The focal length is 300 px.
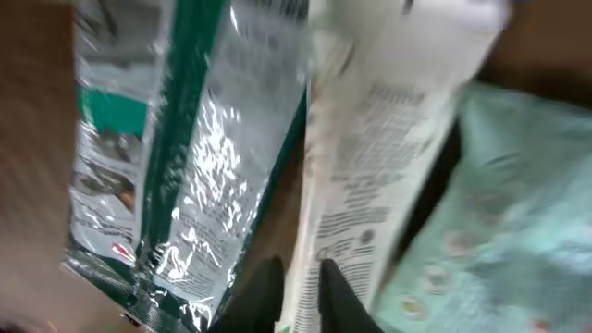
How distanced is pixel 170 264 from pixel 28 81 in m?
0.169

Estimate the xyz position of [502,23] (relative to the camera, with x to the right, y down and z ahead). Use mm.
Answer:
(82, -56, 116)

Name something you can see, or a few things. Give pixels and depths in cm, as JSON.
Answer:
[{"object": "tube", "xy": [371, 185], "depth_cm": 12.2}]

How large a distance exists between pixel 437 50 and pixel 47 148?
0.901 feet

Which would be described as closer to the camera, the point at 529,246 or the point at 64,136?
the point at 529,246

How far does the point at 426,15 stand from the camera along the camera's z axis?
106 mm

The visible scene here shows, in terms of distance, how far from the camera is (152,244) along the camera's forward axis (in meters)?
0.203

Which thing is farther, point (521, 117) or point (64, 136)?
point (64, 136)

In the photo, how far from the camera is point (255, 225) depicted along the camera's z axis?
0.179 m

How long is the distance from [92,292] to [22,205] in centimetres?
10.0

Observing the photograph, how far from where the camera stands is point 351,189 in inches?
4.64

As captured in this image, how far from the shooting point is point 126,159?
17.1cm

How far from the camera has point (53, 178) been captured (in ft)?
0.785

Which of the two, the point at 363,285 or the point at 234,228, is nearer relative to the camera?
the point at 363,285

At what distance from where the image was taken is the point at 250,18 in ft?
0.432

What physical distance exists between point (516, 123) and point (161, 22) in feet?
0.499

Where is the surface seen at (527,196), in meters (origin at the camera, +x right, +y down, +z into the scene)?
(0.083, 0.011, 0.105)

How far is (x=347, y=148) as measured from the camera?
0.110 meters
